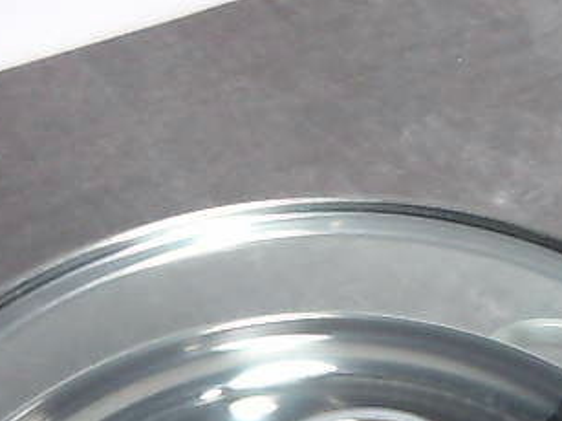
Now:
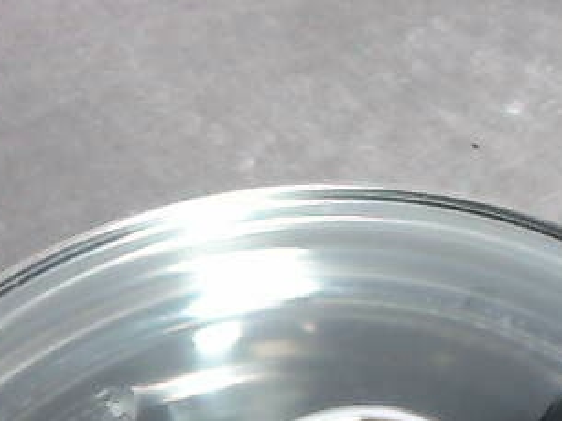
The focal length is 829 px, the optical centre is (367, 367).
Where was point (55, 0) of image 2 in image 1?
[81, 95]
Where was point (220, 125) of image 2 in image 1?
hidden
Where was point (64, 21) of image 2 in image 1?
[89, 113]
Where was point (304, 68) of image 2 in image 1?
[309, 159]
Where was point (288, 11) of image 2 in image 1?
[294, 107]
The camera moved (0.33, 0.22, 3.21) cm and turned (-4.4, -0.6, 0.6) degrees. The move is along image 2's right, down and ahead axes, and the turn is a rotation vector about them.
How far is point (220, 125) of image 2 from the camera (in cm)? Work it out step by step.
Same point in image 1: hidden, so can't triangulate
Estimated depth: about 45.4 cm
